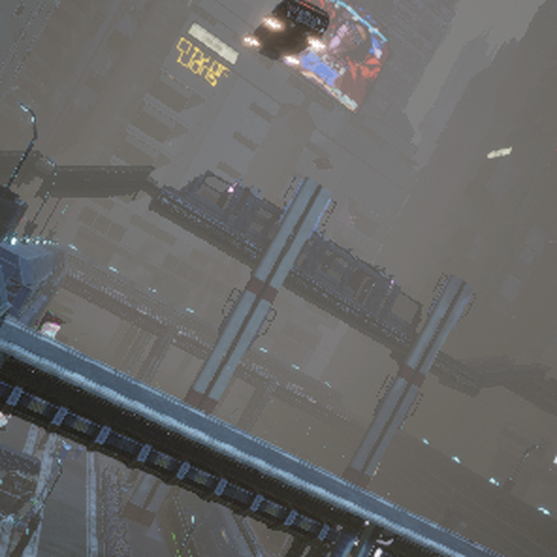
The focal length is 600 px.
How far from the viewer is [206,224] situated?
42.6 metres

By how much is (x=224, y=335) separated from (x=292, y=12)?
2593cm

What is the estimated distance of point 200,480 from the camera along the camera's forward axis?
18.2 meters

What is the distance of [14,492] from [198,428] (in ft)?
72.3

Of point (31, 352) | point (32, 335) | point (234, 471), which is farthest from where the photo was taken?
point (32, 335)

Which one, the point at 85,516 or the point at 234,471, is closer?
the point at 234,471

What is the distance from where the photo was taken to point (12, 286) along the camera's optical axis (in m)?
21.0

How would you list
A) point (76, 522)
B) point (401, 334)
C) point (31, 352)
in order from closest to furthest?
1. point (31, 352)
2. point (76, 522)
3. point (401, 334)

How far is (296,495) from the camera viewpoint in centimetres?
1890

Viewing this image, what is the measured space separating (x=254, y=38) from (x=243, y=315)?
22.8m

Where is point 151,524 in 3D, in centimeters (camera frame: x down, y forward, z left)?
(1755, 4125, 906)

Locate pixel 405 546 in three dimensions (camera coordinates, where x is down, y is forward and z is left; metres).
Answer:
(9.36, 20.23, -4.38)

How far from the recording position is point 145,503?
40.9m

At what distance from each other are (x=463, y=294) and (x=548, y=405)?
58.1 ft

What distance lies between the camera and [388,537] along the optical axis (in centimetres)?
2046

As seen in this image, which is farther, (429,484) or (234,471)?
(429,484)

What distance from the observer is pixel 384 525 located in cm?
1944

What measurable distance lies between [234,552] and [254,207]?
907 inches

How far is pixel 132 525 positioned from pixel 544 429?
5013 centimetres

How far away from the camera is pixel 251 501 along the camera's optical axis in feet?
61.4

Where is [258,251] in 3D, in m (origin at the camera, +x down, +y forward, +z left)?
(-1.75, 43.38, 1.47)

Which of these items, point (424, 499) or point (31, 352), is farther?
point (424, 499)

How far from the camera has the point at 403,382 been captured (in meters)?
46.6
